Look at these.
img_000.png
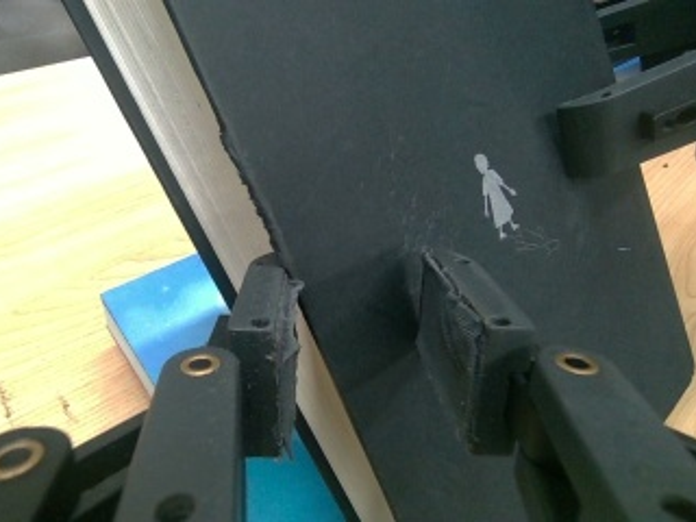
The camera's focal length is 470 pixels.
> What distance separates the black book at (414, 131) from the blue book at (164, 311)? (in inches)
~5.9 inches.
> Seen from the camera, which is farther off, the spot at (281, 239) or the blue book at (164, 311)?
The blue book at (164, 311).
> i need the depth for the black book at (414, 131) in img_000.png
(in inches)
~4.1 inches.
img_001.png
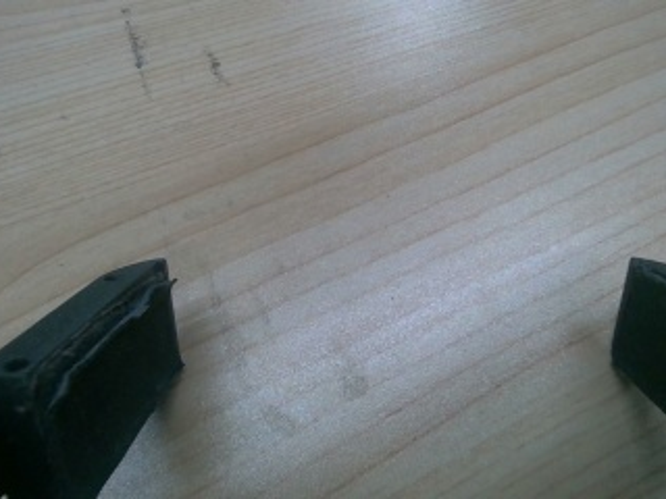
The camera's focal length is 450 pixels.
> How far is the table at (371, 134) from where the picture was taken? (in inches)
~4.9 inches.
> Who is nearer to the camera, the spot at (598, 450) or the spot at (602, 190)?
The spot at (598, 450).
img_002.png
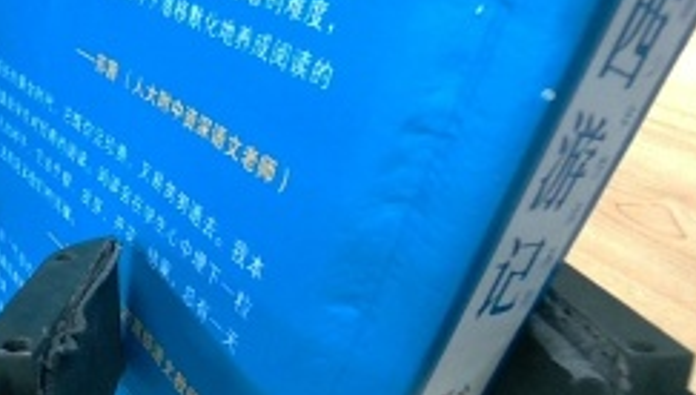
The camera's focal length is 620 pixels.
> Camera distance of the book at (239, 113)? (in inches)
~2.8 inches.
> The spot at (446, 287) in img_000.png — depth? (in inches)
~3.3 inches.
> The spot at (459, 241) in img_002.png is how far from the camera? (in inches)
~2.3 inches.
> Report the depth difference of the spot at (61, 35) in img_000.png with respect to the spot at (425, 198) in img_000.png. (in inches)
~56.2 inches.
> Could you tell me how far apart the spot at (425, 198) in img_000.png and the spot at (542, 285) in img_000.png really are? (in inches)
~2.2 inches.
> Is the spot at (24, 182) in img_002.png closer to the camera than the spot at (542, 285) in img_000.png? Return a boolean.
True
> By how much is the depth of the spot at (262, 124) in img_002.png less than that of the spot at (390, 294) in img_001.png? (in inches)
1.4 inches.
